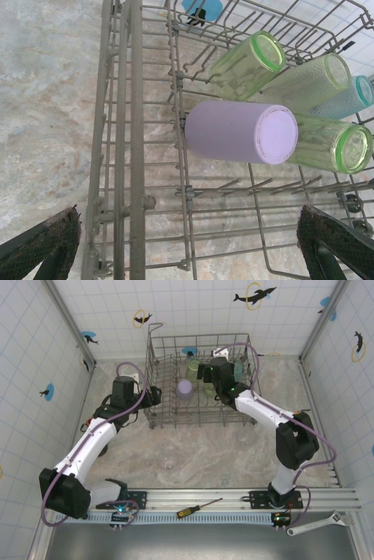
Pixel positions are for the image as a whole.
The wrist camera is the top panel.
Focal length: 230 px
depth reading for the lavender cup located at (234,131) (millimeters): 238
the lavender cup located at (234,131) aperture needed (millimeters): 65
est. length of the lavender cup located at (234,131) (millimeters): 143
